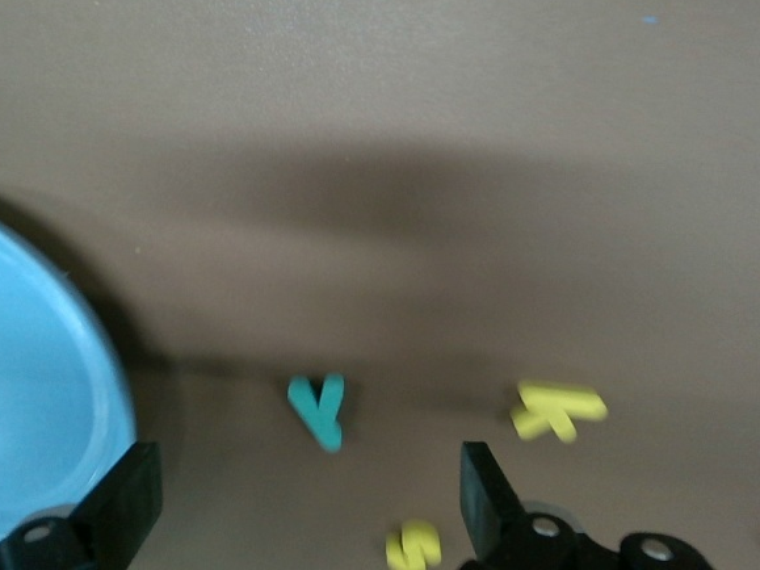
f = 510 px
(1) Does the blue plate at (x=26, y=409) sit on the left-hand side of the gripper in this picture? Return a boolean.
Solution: true
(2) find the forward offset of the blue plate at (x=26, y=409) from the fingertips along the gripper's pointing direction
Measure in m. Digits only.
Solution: 0.058
